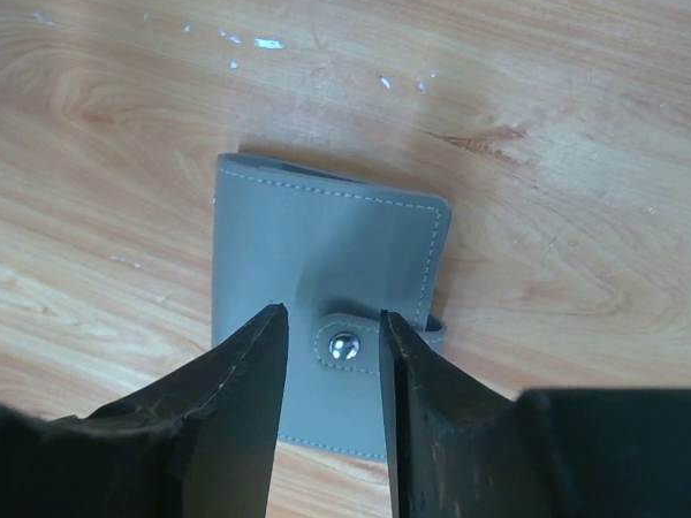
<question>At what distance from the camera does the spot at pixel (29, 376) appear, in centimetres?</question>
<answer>23.4 centimetres</answer>
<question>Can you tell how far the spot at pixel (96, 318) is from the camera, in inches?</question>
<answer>8.3 inches</answer>
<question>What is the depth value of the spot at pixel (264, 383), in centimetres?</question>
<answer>11.5 centimetres</answer>
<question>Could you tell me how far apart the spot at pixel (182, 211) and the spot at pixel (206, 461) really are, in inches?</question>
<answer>5.0 inches</answer>
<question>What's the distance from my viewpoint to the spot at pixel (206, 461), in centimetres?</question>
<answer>7.1 centimetres</answer>
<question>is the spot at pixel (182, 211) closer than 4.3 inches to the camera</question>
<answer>no</answer>
